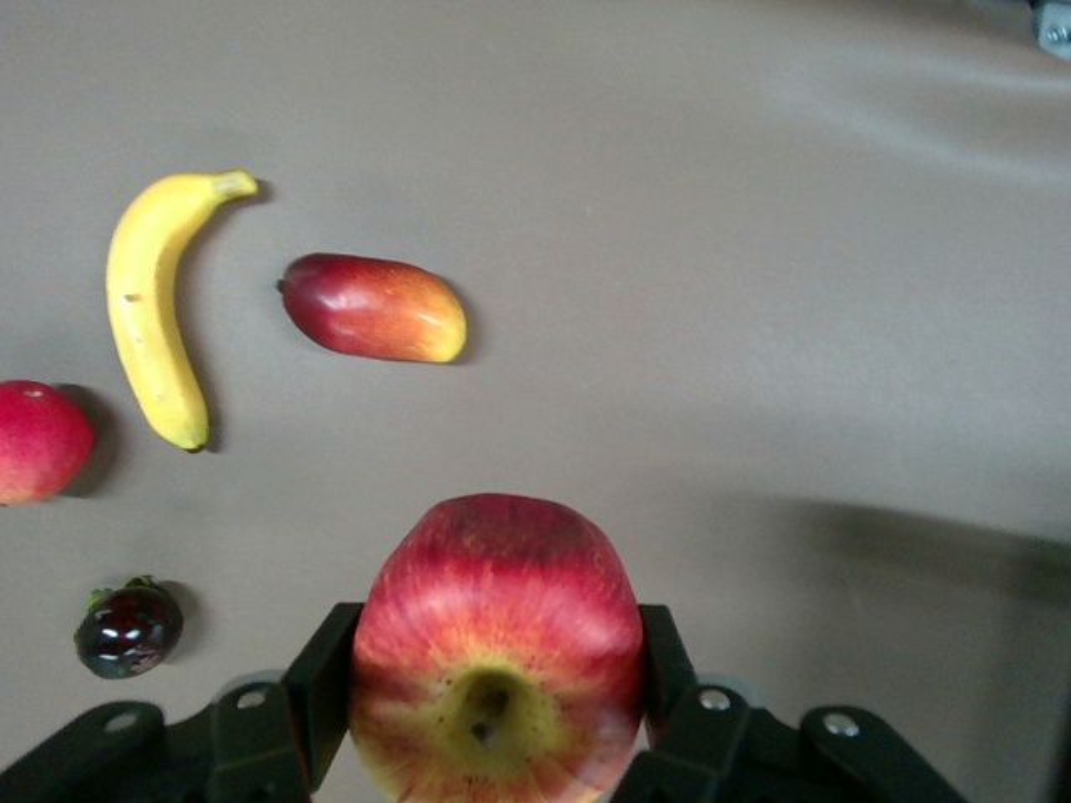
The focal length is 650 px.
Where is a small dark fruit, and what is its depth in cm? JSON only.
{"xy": [129, 626], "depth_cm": 42.5}
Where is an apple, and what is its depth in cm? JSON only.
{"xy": [499, 588], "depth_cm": 13.0}
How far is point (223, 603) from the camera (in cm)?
46.9
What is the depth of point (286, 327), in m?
0.456
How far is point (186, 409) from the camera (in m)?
0.431
